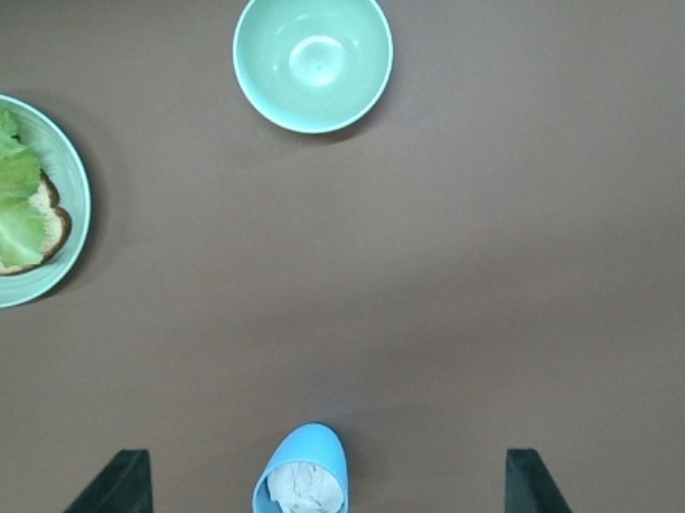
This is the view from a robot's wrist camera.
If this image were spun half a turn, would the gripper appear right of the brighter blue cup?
no
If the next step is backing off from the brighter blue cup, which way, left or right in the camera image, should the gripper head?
right
